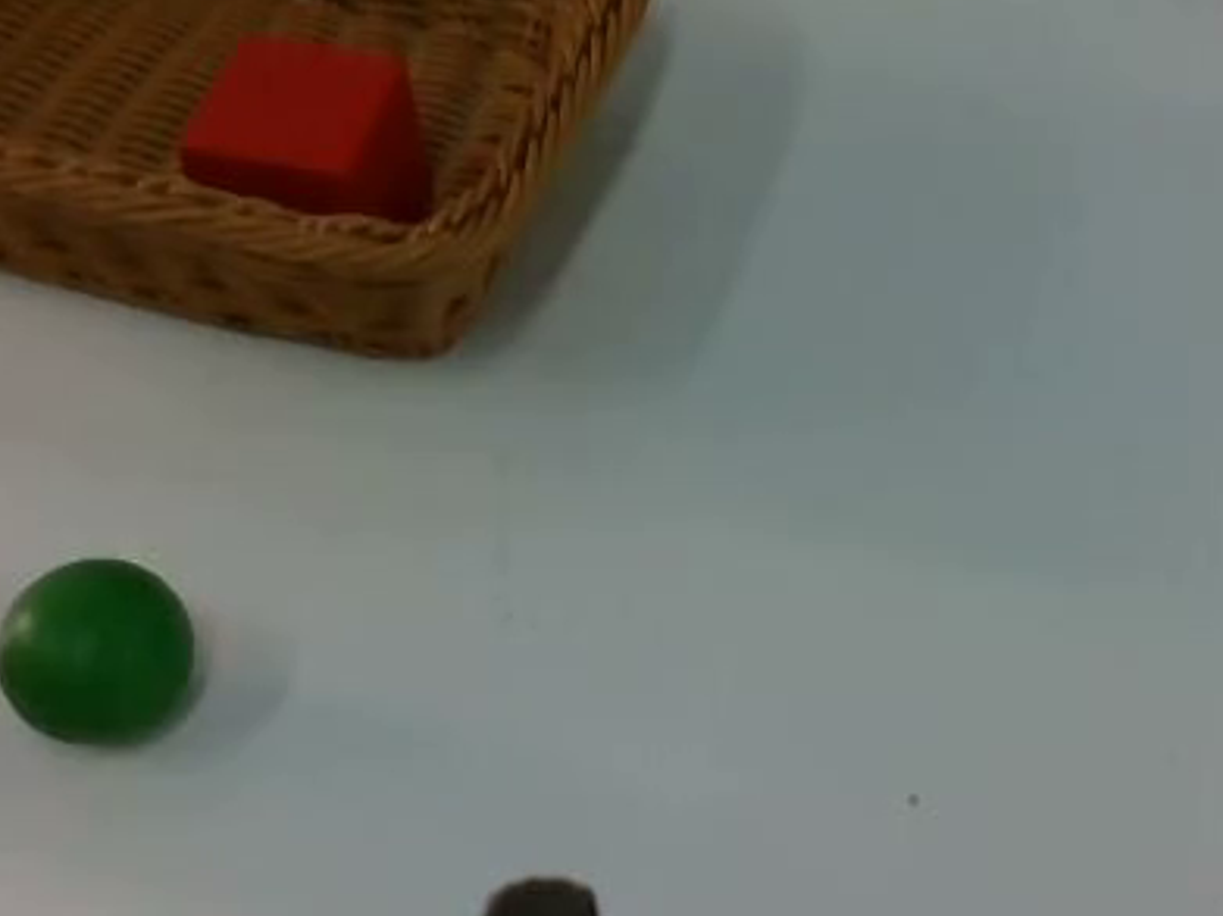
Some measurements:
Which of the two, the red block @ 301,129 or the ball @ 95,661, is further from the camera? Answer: The red block.
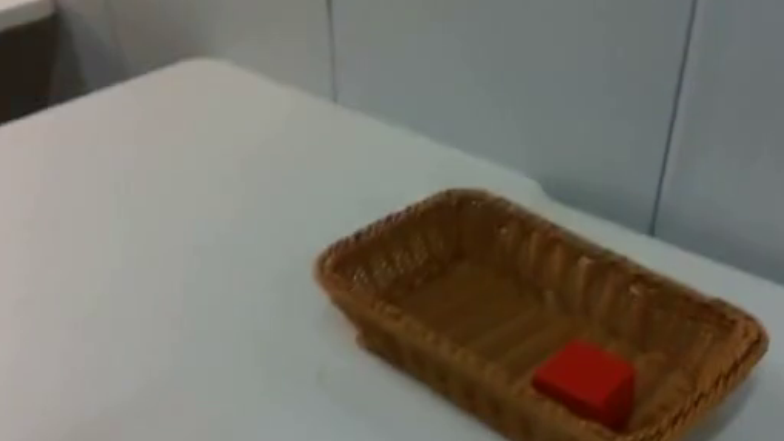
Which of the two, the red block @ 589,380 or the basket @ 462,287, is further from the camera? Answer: The basket.
